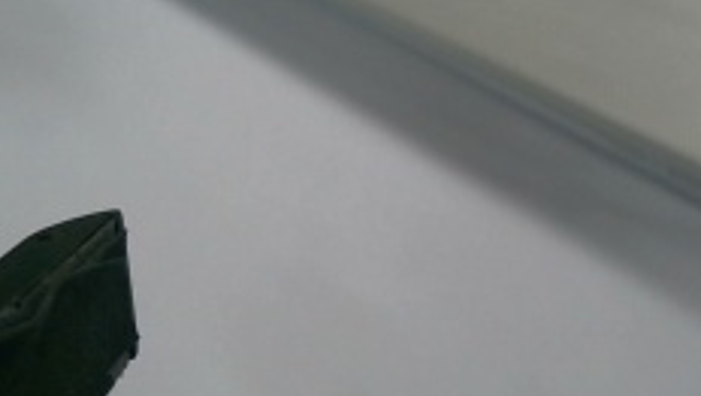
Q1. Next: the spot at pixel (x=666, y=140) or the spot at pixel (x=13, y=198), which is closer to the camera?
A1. spot at pixel (x=666, y=140)

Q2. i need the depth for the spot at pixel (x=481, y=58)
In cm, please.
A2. 24.9

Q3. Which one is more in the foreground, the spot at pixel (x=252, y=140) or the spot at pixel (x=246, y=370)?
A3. spot at pixel (x=246, y=370)

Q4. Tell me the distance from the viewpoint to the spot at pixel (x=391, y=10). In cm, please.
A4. 27.3

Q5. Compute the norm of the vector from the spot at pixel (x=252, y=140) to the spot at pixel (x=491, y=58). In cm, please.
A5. 9.7

